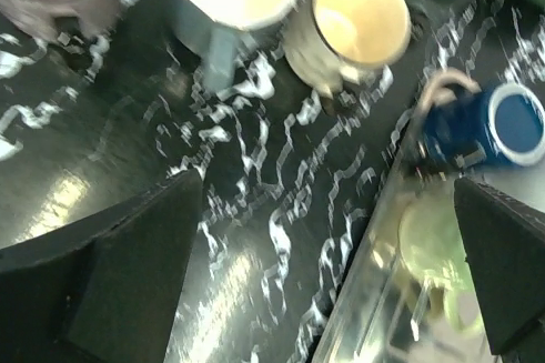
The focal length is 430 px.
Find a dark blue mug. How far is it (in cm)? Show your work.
Position in the image: (495, 125)
Edge pixels: (481, 91), (485, 163)
Apparent size = sqrt((485 - 481)**2 + (163 - 91)**2) = 72 px
Real size ~ 6.4 cm
Depth = focal length * real size / apparent size = 430 * 6.4 / 72 = 38.2 cm
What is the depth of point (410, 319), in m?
0.404
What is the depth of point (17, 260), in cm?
7.1
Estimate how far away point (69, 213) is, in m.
0.311
